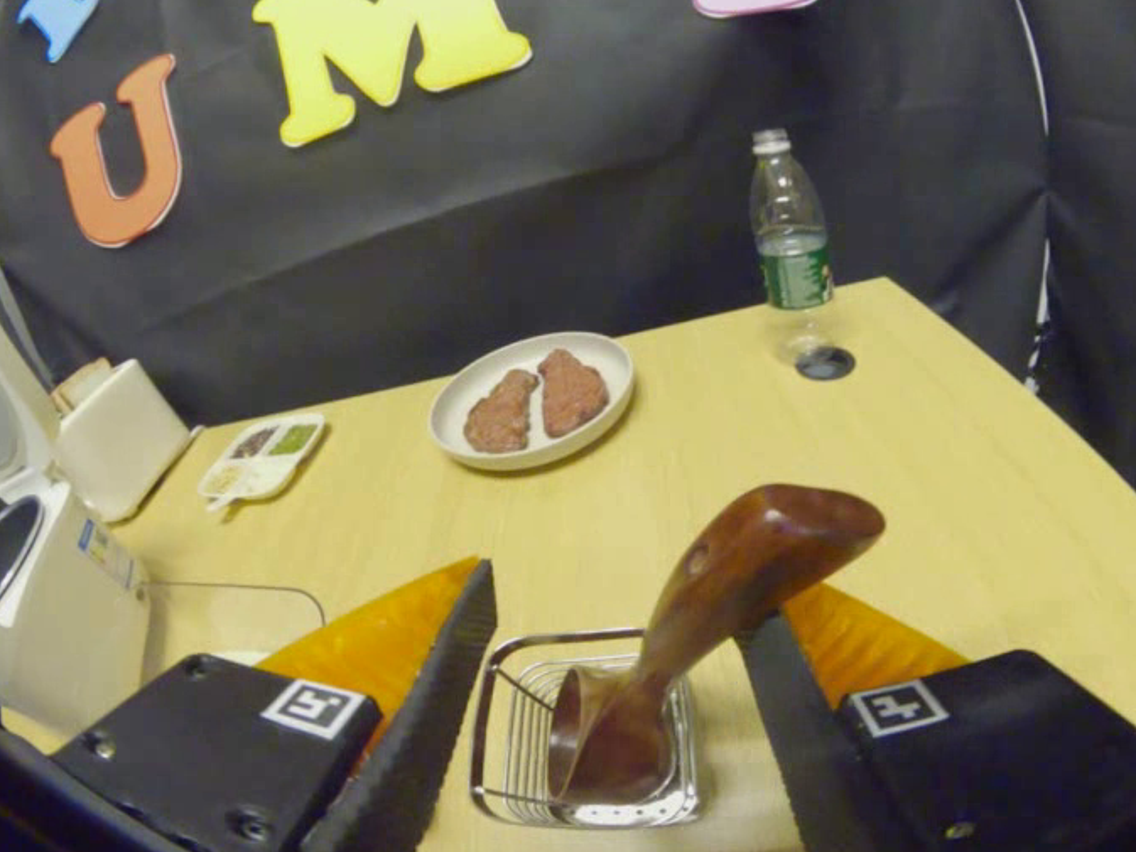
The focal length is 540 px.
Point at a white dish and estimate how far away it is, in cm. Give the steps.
Location: (598, 350)
Edges: (433, 436), (631, 369)
Size in pixels = sqrt((631 - 433)^2 + (436 - 369)^2) = 209 px
Physical size ≈ 20.2 cm
Distance = focal length * physical size / size in pixels = 540 * 20.2 / 209 = 52.2 cm
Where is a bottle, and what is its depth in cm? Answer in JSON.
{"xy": [785, 203], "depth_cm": 39.8}
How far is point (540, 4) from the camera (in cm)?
54.0
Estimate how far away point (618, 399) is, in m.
0.446
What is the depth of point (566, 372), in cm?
53.6
